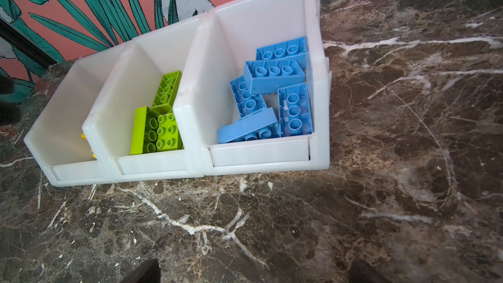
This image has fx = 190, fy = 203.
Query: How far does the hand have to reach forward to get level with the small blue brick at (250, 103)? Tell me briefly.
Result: Estimated 6.4in.
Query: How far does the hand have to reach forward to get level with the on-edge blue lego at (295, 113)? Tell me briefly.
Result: Estimated 5.5in.
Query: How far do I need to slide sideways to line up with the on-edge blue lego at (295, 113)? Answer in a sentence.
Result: My estimate is 1.9in right.
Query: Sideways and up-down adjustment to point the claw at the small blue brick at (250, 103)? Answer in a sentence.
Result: Slide 0.0in left and 1.7in up.
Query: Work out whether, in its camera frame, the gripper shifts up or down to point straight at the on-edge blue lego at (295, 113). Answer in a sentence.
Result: Move up in the image.
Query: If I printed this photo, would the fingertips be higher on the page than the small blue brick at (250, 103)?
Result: No.
